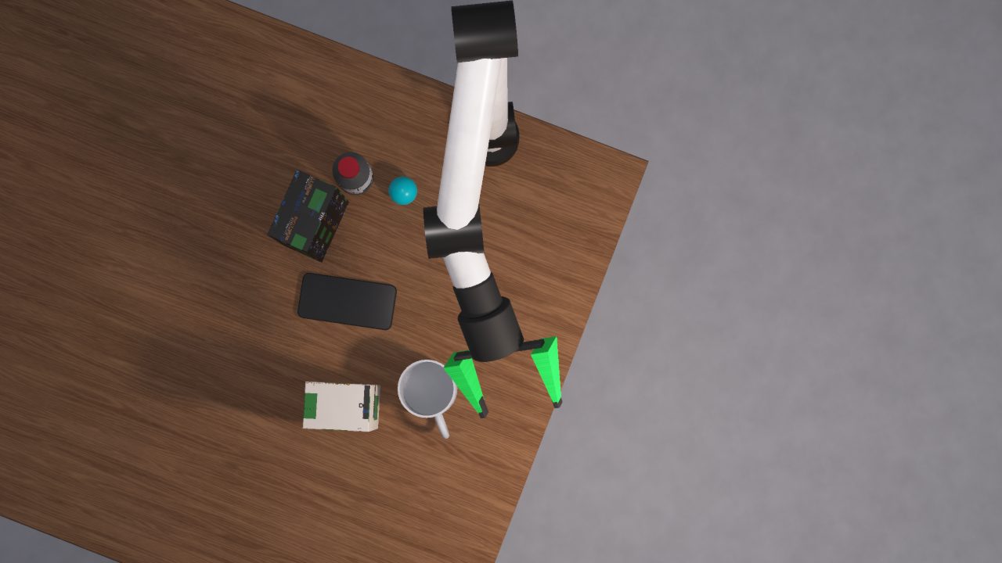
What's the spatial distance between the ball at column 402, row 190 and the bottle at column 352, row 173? About 0.10 m.
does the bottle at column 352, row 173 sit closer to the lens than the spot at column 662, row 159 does Yes.
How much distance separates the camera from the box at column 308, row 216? About 2.18 m.
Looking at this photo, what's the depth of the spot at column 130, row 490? About 2.33 m.
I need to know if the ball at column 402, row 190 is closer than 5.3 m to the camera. Yes.
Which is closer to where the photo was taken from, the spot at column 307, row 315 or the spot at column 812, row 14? The spot at column 307, row 315.
